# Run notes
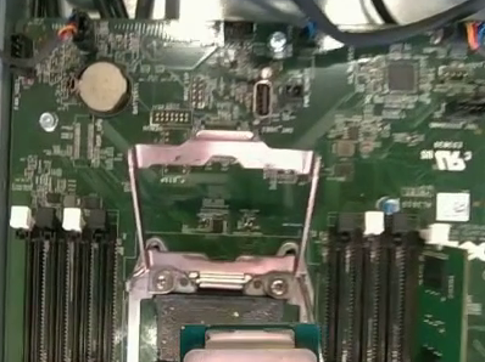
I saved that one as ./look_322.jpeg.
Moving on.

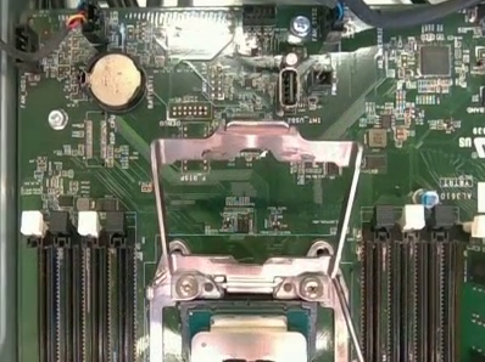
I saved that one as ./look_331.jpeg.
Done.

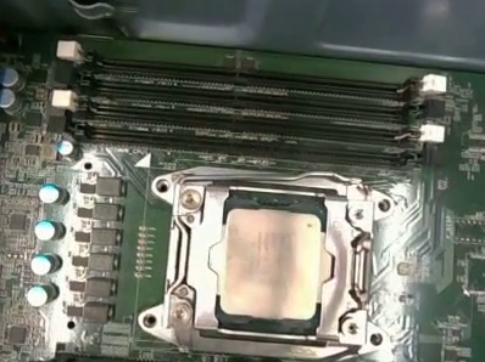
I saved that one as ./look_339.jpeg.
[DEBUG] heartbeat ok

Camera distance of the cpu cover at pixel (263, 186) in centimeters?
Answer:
20.2cm.
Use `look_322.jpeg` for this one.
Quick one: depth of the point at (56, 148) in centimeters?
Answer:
19.9cm.
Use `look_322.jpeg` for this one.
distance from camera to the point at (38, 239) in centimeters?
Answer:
19.1cm.
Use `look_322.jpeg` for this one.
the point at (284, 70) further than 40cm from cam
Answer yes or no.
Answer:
No.
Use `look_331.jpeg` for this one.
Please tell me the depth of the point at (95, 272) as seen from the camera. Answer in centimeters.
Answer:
18.2cm.
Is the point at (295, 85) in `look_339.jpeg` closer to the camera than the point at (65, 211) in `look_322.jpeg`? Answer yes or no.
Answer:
No.
